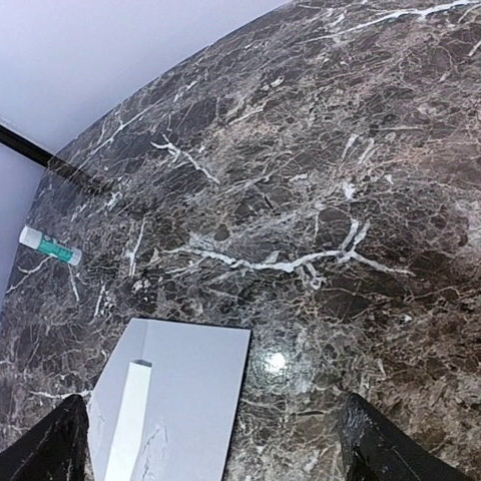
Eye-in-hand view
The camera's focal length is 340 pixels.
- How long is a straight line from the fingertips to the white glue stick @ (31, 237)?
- 38.8 cm
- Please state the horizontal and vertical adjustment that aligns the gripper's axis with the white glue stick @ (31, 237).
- 23.3 cm to the left, 8.1 cm down
